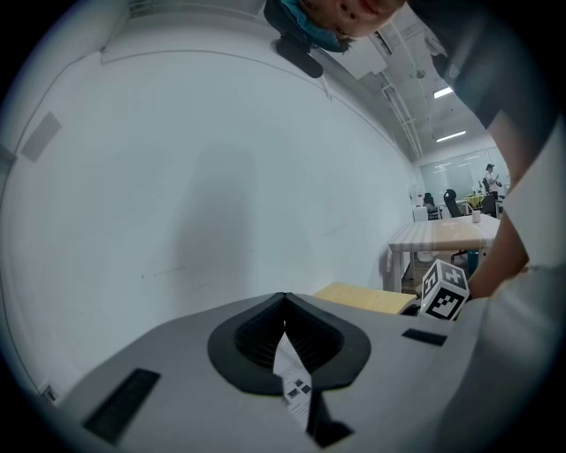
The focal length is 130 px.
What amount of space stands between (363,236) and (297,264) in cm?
57.7

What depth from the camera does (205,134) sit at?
37.7cm

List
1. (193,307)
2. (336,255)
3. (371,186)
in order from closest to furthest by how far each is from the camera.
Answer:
(193,307), (336,255), (371,186)

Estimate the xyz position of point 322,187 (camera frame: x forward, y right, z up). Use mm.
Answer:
(645, 195, 204)

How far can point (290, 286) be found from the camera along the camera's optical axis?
1.625 feet

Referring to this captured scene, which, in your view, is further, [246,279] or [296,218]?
[296,218]

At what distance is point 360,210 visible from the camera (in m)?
0.830

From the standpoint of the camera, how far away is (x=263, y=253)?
454 millimetres

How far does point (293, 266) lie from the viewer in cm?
51.1

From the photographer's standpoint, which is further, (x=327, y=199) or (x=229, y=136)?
(x=327, y=199)

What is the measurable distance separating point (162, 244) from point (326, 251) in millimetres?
635

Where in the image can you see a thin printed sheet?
(290, 375)

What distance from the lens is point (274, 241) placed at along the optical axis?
1.577ft

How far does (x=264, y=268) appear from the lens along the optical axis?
0.451 meters

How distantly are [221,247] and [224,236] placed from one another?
3.4 centimetres

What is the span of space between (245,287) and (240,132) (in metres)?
0.572

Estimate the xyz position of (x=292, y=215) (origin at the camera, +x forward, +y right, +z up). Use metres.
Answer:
(0.532, 0.035, 0.048)

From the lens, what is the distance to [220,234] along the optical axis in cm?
38.6
